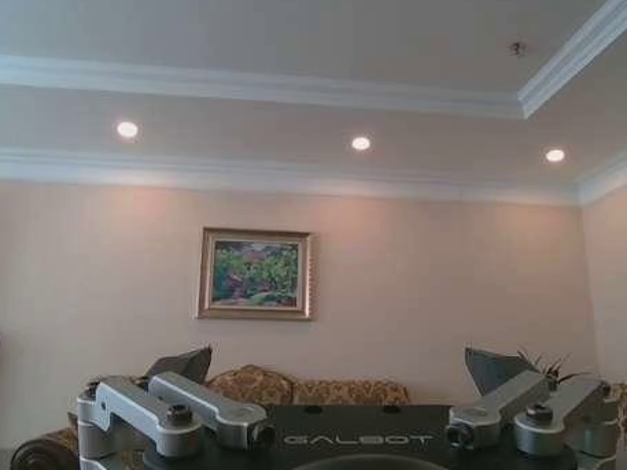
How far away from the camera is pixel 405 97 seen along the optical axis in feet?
10.66

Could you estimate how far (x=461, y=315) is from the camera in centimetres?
404.9

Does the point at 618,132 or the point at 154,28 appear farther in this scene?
the point at 618,132

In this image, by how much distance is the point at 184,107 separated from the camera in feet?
10.64

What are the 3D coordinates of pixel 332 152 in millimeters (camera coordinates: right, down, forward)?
(140, -598, 3914)

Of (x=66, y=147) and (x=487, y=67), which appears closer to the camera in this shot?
(x=487, y=67)

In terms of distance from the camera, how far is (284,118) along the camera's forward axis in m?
3.38

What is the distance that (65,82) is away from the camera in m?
2.99

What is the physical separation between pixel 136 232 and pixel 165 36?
158.5 cm

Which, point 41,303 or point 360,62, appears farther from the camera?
point 41,303

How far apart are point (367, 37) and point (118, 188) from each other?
2.18m

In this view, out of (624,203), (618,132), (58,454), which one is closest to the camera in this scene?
(58,454)

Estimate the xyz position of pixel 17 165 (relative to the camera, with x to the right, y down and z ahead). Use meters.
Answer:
(-2.148, -0.508, 3.873)

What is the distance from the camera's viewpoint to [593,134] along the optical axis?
3587 millimetres

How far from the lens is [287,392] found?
3450 mm

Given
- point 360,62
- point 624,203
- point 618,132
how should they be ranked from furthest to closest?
point 624,203 → point 618,132 → point 360,62

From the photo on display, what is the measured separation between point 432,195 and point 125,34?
8.355ft

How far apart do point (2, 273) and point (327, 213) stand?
233.3cm

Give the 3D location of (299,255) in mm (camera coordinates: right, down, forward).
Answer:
(-101, 153, 3978)

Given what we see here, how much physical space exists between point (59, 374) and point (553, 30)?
11.864 ft

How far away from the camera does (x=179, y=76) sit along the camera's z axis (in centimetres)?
308.2

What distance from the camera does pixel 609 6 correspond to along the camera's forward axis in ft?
8.16

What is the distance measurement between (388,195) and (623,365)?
82.50 inches
